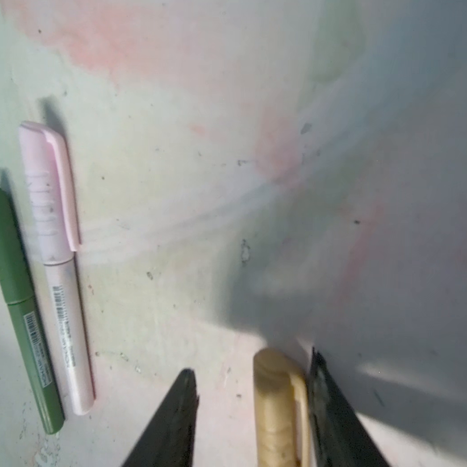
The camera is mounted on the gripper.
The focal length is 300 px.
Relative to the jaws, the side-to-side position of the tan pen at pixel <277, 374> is 1.1 cm to the right.
